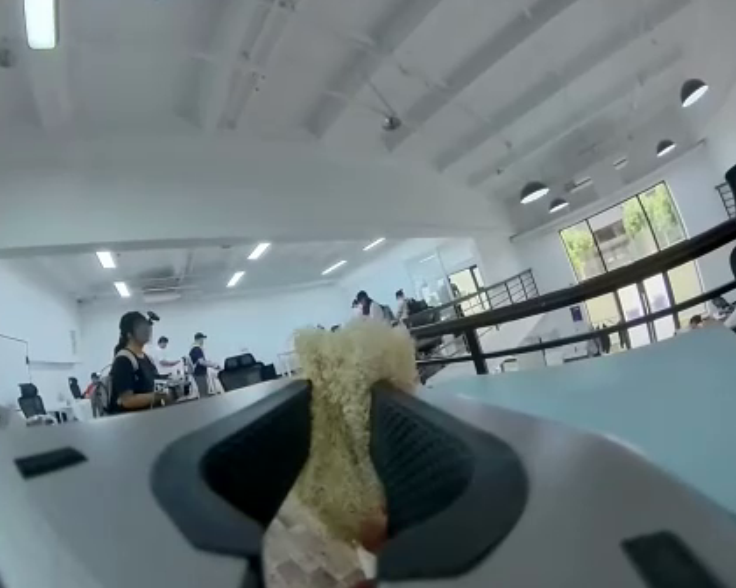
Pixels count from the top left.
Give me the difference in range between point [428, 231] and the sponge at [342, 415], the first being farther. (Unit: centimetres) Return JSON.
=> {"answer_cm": 422}
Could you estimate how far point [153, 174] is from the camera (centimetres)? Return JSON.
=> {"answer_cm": 163}
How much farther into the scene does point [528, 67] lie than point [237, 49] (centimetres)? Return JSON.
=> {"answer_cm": 124}
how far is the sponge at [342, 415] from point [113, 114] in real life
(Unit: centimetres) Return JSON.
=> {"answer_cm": 327}
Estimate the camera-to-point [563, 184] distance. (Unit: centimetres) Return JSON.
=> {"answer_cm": 536}
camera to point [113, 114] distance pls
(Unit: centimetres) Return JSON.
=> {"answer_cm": 143}
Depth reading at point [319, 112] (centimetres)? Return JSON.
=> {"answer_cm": 266}
